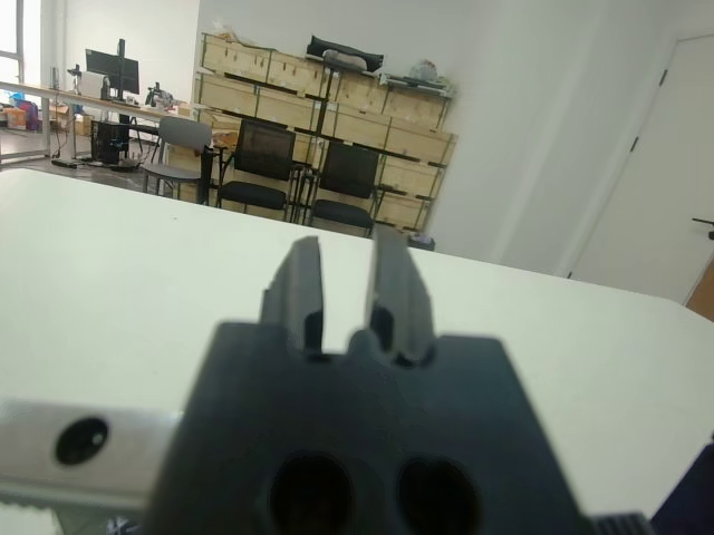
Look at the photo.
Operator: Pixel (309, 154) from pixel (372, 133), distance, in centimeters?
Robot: Looks like 52.0 cm.
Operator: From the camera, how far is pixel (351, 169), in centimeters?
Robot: Maybe 246.2 cm.
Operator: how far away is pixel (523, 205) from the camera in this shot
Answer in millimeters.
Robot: Close to 2563 mm.
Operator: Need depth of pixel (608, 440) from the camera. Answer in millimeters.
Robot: About 260 mm.
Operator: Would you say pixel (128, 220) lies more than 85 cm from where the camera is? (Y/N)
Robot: N
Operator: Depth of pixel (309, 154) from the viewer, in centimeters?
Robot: Looks like 264.6 cm.
